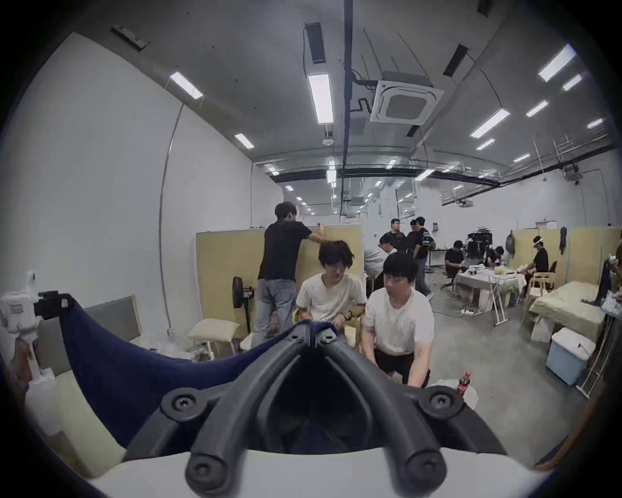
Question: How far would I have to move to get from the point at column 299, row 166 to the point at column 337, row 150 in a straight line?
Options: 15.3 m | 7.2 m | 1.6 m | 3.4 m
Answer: 1.6 m

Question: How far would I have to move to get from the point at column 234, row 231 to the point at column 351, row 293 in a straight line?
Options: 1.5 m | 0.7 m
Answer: 1.5 m

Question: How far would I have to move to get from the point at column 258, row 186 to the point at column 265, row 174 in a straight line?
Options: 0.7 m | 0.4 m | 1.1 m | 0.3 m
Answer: 0.7 m

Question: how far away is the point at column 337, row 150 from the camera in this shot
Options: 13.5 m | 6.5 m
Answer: 6.5 m

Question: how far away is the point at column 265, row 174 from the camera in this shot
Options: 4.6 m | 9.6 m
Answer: 4.6 m

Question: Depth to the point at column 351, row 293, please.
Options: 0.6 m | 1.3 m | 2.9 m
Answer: 1.3 m

